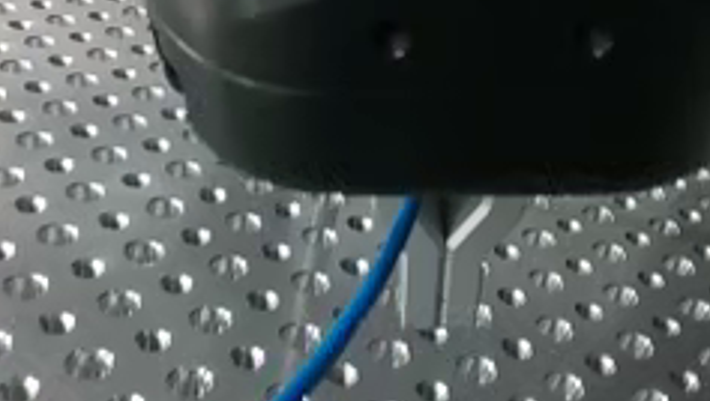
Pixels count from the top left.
The distance between the lens and point (552, 258) is 245 millimetres.
Between point (537, 339) and point (552, 258), the distance is 37 millimetres.
Point (70, 360) lies at roughly 181 millimetres from the camera.
The z-distance from the camera to point (537, 339) is 213 millimetres.
Looking through the camera, point (576, 282) is about 236 millimetres away.
The estimated distance from point (546, 300) to point (205, 300) is 85 millimetres.
Point (546, 300) lies at roughly 227 millimetres from the camera.
